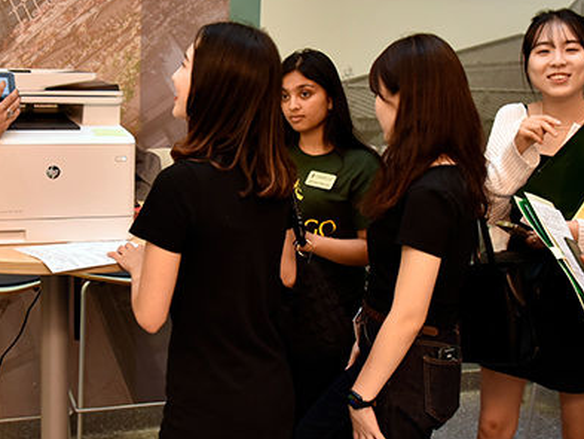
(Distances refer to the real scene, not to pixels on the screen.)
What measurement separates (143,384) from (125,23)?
4.70 ft

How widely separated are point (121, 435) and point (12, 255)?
172 cm

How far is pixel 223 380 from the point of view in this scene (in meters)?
1.68

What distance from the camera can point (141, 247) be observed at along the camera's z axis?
6.59 feet

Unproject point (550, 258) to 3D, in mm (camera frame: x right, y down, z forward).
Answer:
(668, 99, 2323)

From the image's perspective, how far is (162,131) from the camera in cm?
353

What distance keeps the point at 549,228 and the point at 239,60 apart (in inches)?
29.8

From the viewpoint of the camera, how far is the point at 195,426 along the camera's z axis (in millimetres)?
1683

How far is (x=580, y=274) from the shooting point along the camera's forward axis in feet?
6.33

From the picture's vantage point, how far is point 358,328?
6.82 feet

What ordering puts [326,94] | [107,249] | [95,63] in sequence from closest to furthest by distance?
[107,249], [326,94], [95,63]

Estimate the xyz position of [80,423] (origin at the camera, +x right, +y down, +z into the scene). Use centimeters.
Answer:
(-77, 75, 332)

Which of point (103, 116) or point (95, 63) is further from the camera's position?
point (95, 63)

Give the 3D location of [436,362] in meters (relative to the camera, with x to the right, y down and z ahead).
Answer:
(0.30, 0.30, 1.87)

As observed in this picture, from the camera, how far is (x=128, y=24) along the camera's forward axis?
3.42 meters

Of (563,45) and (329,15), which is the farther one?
(329,15)

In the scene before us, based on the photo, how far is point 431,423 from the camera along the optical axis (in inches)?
74.2

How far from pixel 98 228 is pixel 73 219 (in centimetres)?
7

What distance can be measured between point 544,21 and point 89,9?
67.7 inches

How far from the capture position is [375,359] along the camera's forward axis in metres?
1.84

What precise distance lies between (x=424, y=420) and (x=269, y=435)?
1.12 feet

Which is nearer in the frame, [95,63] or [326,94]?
[326,94]

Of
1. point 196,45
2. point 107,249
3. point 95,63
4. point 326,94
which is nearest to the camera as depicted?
point 196,45
